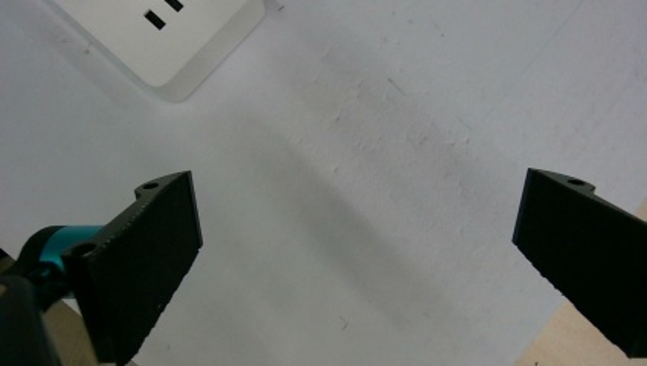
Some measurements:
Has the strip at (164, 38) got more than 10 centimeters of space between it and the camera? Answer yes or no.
yes
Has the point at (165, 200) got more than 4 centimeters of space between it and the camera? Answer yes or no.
yes
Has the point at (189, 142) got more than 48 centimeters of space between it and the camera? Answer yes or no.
no
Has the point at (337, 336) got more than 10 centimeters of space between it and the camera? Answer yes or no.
yes
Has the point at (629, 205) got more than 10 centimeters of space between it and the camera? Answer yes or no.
yes
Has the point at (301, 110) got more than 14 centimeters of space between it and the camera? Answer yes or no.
yes
